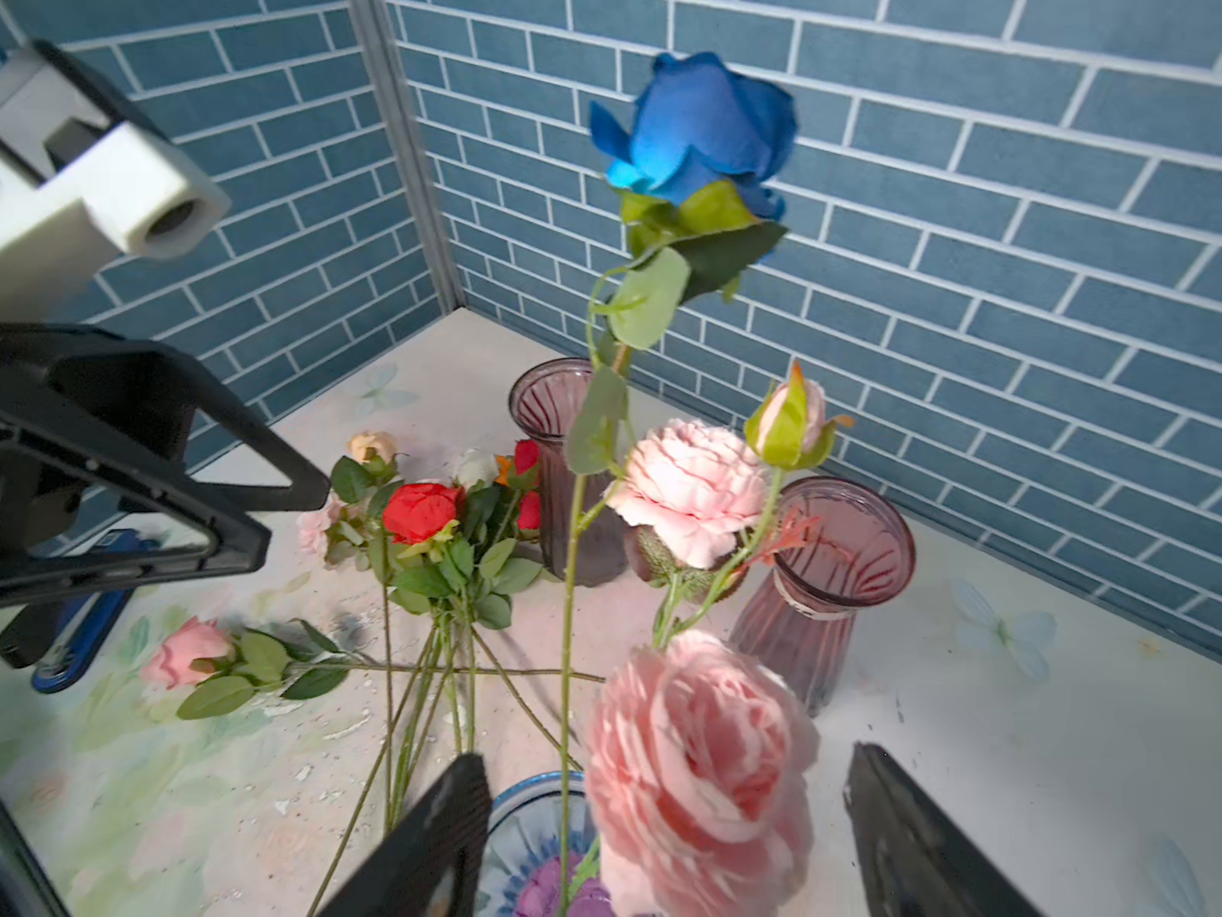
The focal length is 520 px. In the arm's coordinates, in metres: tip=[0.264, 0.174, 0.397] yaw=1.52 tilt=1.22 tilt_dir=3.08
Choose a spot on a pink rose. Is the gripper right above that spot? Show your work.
Pink rose: at (702, 737)
Going straight down, the gripper lands at: (648, 840)
Gap right in the picture ≈ 0.015 m
Gap up in the picture ≈ 0.022 m
Picture right, in the arm's axes = (cos(yaw), sin(yaw)) = (cos(1.52), sin(1.52)) = (0.051, 0.999)
Picture up, in the arm's axes = (-sin(yaw), cos(yaw)) = (-0.999, 0.051)
Move = gap right * picture right + gap up * picture up = 0.015 * (0.051, 0.999) + 0.022 * (-0.999, 0.051) = (-0.021, 0.016) m
New position = tip + move = (0.264, 0.174) + (-0.021, 0.016) = (0.243, 0.190) m
Length of the move = sqrt((-0.021)^2 + 0.016^2) = 0.026 m
Lined up (within 0.02 m)? 0.026 >= 0.02, so no
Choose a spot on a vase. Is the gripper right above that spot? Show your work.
Vase: at (549, 393)
Going straight down, the gripper lands at: (648, 840)
Gap right in the picture ≈ -0.090 m
Gap up in the picture ≈ 0.344 m
Picture right, in the arm's axes = (cos(yaw), sin(yaw)) = (cos(1.52), sin(1.52)) = (0.051, 0.999)
Picture up, in the arm's axes = (-sin(yaw), cos(yaw)) = (-0.999, 0.051)
Move = gap right * picture right + gap up * picture up = -0.090 * (0.051, 0.999) + 0.344 * (-0.999, 0.051) = (-0.348, -0.072) m
New position = tip + move = (0.264, 0.174) + (-0.348, -0.072) = (-0.084, 0.102) m
Length of the move = sqrt((-0.348)^2 + (-0.072)^2) = 0.355 m
Lined up (within 0.02 m)? 0.355 >= 0.02, so no
